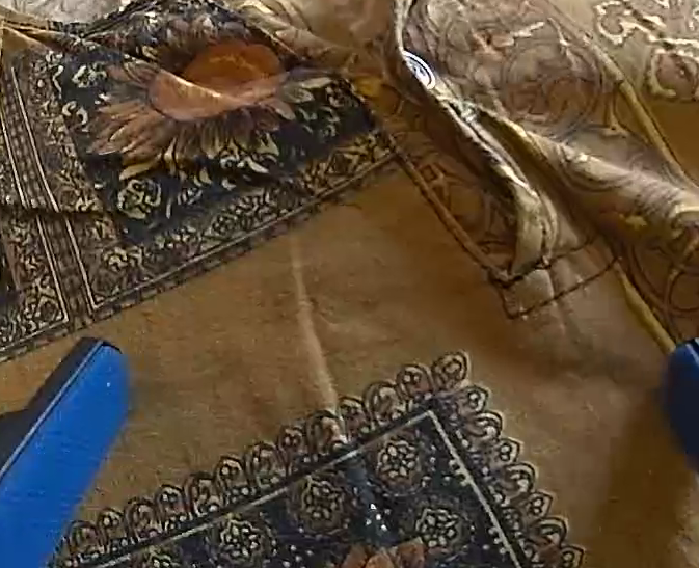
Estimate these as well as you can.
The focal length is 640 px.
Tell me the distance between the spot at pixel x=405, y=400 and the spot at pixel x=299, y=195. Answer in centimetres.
4.7 cm
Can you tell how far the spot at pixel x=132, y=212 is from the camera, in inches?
5.2 in
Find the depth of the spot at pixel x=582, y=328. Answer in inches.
4.5 in
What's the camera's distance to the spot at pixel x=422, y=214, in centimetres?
12.4 cm
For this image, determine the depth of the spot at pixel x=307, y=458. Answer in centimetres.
10.9 cm
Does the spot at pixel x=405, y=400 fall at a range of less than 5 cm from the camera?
no
